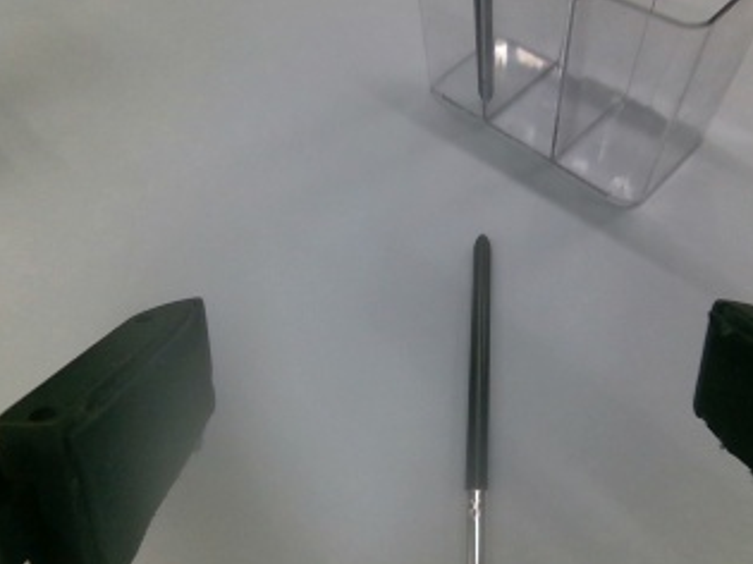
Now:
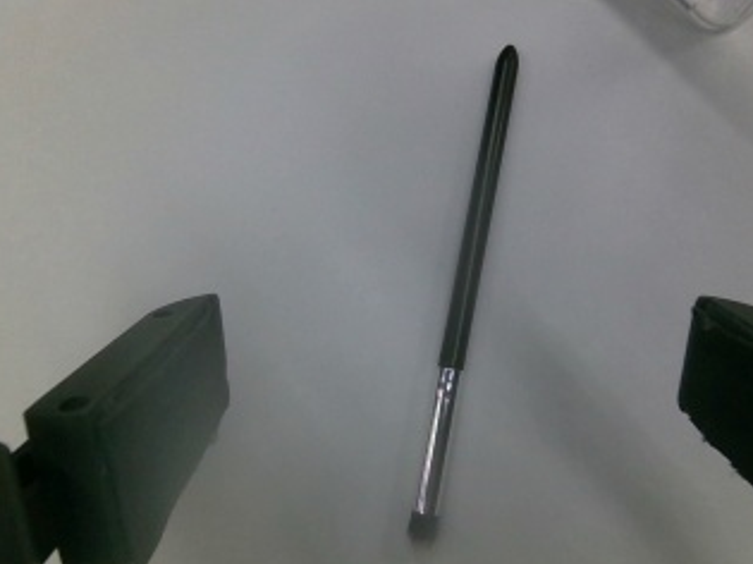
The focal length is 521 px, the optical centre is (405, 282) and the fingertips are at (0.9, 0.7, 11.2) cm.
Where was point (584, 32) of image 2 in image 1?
[534, 218]
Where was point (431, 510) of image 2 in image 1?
out of view
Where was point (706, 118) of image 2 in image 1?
[640, 265]
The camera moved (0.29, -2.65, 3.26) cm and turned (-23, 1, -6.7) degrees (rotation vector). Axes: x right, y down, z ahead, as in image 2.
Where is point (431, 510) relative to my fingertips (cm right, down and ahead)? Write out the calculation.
In image 1: out of view, so can't triangulate
Depth: about 14.5 cm
Right of the camera = (x - centre x) * depth / focal length = (431 - 405) * 14.5 / 521 = 0.7 cm
Down from the camera = (y - centre y) * depth / focal length = (510 - 282) * 14.5 / 521 = 6.3 cm
From the fingertips = (right, down, depth) - fingertips = (0.7, 6.3, 14.5) - (0.9, 0.7, 11.2) = (-0.2, 5.6, 3.3) cm
Between the fingers? no
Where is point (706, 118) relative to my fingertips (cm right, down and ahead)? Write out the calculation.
In image 1: (640, 265)
Lens distortion: small
Without the rotation = (640, 265) rotated by (23, -1, 6.7) degrees = (663, 73)
Parallax in y = 73 - 118 = -45 px
Pixels from centre = 73 - 282 = -209 px
Depth = (focal length * move down - pixels from centre * move ahead) / parallax = (521 * (-2.65) - (-209) * 3.26) / (-45) = (-1380.65 - (-681.34)) / (-45) = -699.31 / (-45) = 15.5 cm
Right of the camera = (x - centre x) * depth / focal length = (706 - 405) * 15.5 / 521 = 9.0 cm
Down from the camera = (y - centre y) * depth / focal length = (118 - 282) * 15.5 / 521 = -4.9 cm
From the fingertips = (right, down, depth) - fingertips = (9.0, -4.9, 15.5) - (0.9, 0.7, 11.2) = (8.1, -5.6, 4.3) cm
Between the fingers? no
